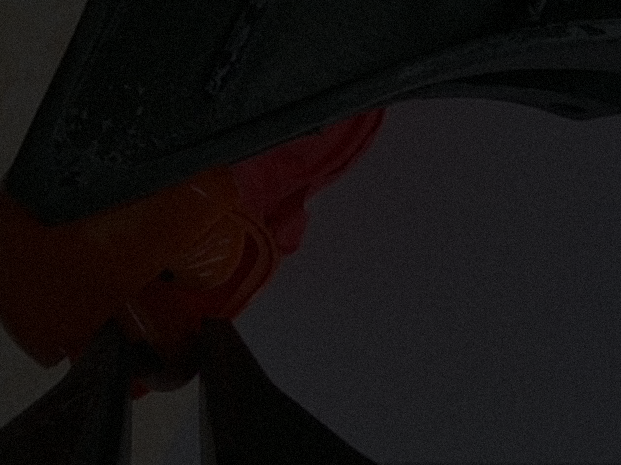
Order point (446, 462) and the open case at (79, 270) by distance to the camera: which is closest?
The open case at (79, 270)

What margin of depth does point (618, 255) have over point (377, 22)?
58.1 cm

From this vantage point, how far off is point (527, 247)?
73.4 cm

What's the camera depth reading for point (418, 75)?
12.2 cm

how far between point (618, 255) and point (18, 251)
65.8 cm

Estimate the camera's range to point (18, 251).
12.6 cm

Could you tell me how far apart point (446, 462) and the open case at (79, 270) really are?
67.6 cm

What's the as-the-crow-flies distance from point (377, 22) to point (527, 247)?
63.8 cm

